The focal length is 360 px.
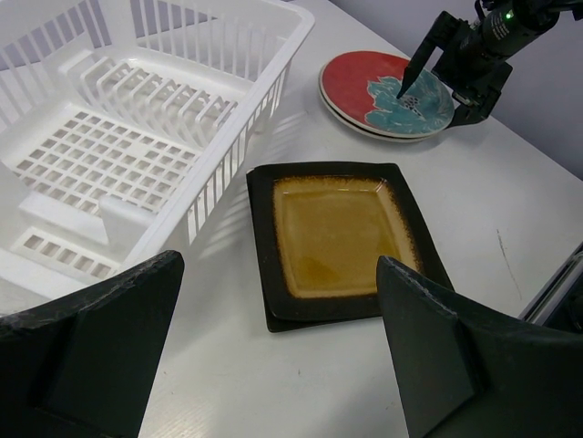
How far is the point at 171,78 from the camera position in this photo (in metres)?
0.522

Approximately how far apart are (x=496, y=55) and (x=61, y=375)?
1.681 feet

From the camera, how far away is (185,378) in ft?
1.065

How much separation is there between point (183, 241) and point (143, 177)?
119 mm

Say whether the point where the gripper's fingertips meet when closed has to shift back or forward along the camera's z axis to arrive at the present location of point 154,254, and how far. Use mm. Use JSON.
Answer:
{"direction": "forward", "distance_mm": 91}

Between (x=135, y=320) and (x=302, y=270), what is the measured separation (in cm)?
28.2

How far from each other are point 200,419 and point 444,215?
0.376 m

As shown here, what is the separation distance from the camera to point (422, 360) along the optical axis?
9.6 cm

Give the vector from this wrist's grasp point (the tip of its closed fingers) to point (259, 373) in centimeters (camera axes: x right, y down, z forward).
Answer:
(-2.4, 12.6, 18.6)

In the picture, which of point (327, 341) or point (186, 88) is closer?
point (327, 341)

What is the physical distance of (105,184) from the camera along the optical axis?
0.419m

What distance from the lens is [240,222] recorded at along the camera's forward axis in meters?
0.428

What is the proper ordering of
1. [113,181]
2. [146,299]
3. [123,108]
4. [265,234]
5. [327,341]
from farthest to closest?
[123,108] → [113,181] → [265,234] → [327,341] → [146,299]

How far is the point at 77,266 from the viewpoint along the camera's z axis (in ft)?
1.176

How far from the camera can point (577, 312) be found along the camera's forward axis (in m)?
0.406

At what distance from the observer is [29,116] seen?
43.9cm

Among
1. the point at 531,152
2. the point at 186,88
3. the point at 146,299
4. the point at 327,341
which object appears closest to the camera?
the point at 146,299

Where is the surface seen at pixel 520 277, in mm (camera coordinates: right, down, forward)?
(284, 69, 439)

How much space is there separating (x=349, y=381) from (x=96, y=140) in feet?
1.344

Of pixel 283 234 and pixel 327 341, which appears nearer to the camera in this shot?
pixel 327 341

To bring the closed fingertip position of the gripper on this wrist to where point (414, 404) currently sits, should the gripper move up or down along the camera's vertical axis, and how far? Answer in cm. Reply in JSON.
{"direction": "down", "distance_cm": 3.6}

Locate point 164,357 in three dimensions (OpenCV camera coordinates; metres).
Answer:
(-0.119, 0.126, 0.332)

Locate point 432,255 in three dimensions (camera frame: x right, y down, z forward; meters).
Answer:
(0.159, 0.037, 0.402)

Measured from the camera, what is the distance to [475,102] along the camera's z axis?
1.583ft

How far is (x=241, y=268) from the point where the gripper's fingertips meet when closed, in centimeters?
25.2

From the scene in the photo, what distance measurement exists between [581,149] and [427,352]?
67.2cm

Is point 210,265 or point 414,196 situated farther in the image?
point 414,196
